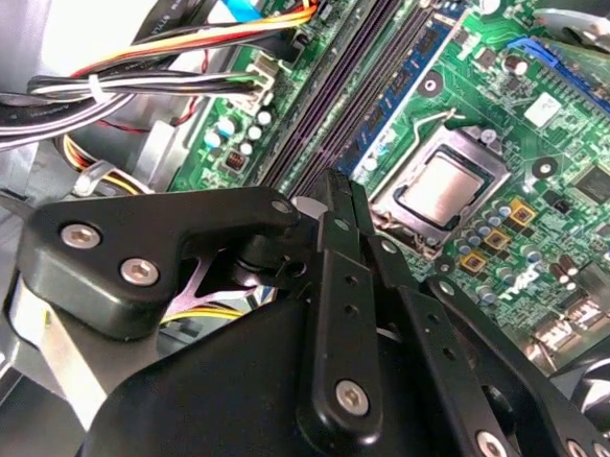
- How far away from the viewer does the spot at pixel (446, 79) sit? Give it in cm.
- Somewhere near 18.5 centimeters.
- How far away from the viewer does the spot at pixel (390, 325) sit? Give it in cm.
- Somewhere near 10.1 centimeters.
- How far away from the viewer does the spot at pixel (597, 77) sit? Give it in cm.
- Somewhere near 14.6 centimeters.
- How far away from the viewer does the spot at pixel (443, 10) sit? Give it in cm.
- Somewhere near 16.2 centimeters.
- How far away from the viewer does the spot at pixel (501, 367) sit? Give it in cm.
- Somewhere near 10.1 centimeters.
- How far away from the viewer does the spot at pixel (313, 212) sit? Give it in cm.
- Somewhere near 13.9 centimeters.
